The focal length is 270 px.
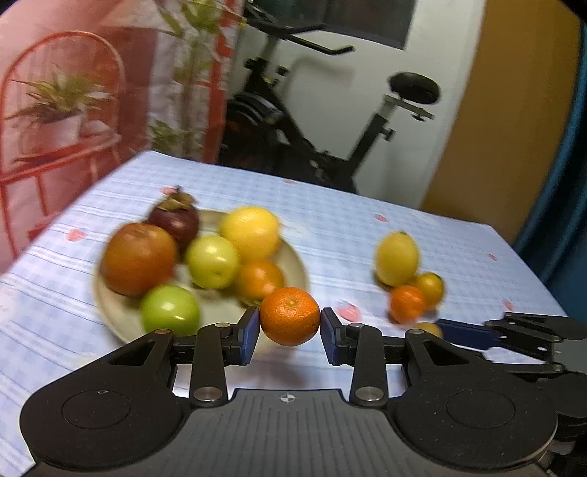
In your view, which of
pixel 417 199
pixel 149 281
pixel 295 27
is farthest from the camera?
pixel 417 199

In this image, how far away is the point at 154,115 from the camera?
2.549ft

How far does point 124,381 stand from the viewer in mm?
58

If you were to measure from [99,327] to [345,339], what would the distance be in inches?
7.65

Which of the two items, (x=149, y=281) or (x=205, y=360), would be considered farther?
(x=149, y=281)

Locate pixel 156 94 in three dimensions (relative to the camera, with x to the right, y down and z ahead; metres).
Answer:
(-0.442, -0.517, 0.737)

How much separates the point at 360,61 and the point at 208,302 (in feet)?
4.34

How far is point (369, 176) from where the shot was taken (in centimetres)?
131.9

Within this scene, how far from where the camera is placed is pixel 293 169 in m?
1.19

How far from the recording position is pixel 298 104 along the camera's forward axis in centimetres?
129.9

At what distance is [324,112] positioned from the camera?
49.73 inches

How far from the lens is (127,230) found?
0.19 metres

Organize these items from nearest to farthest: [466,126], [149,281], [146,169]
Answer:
[149,281] → [146,169] → [466,126]

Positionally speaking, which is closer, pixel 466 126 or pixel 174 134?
pixel 466 126

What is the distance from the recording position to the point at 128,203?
1.081 feet

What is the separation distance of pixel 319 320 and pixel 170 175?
38.7 cm

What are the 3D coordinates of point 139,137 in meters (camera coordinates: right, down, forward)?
(-0.500, -0.374, 0.772)

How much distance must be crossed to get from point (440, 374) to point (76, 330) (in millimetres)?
244

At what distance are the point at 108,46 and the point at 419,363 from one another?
2.951ft

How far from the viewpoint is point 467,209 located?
63.9 cm

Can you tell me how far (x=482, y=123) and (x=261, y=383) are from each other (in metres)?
0.75

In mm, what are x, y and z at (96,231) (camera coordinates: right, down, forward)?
(-229, -20, 269)

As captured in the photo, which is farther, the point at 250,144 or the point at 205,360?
the point at 250,144
